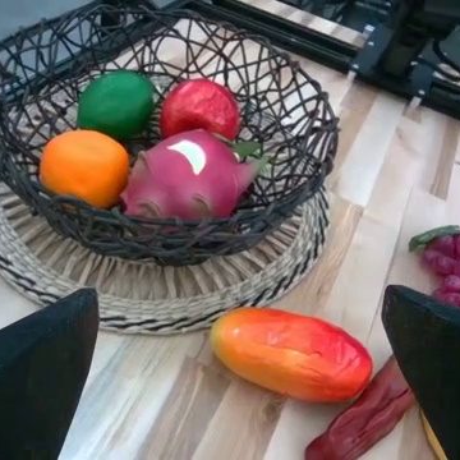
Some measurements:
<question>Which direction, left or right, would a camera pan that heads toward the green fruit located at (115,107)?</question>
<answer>left</answer>
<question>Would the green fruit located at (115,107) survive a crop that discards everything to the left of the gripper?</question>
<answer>no</answer>
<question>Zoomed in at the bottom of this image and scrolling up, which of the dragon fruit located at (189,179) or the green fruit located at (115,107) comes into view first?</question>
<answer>the dragon fruit</answer>
